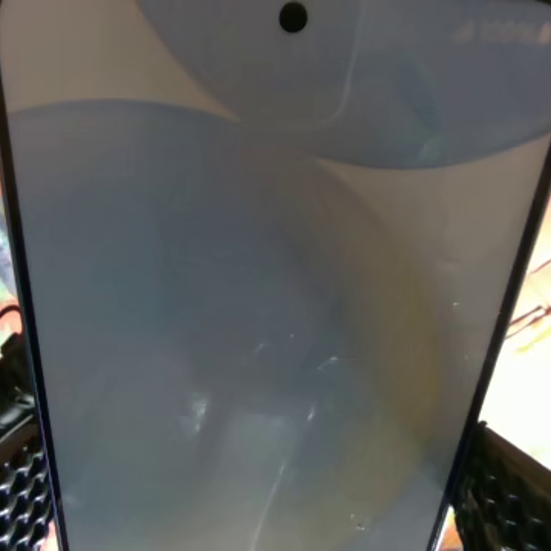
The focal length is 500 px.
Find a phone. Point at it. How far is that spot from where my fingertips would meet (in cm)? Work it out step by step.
Where the fingertips would meet: pixel (236, 452), depth ≈ 9.5 cm
Phone: pixel (279, 158), depth ≈ 6.6 cm
Forward = object depth - fingertip depth = 6.6 - 9.5 = -2.9 cm
Right of the fingertips ≈ 0.6 cm
Down from the fingertips ≈ -4.9 cm
Distance = sqrt(forward^2 + right^2 + down^2) = sqrt((-2.9)^2 + 0.6^2 + (-4.9)^2) = 5.7 cm
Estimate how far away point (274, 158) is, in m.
0.066
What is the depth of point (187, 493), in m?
0.089
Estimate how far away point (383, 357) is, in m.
0.078
